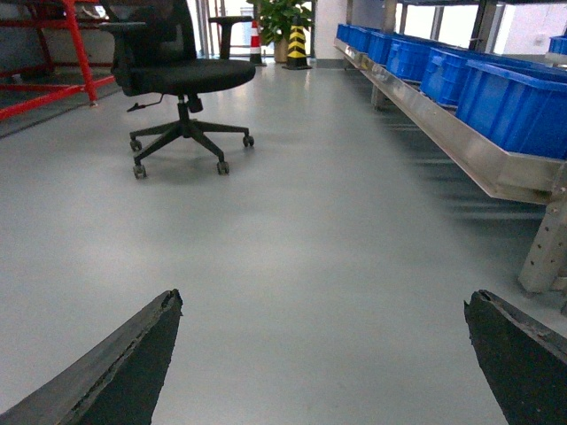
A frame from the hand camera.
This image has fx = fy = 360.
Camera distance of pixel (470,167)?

92.5 centimeters

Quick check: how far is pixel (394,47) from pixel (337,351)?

151.5 centimeters

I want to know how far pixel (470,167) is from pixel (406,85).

68.0 centimeters

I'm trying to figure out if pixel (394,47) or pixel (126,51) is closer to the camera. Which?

pixel (126,51)

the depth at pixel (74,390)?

6.6 centimeters

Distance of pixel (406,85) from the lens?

145.8 centimeters

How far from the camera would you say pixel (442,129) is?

110.6 centimeters

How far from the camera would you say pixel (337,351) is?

78.7 centimeters

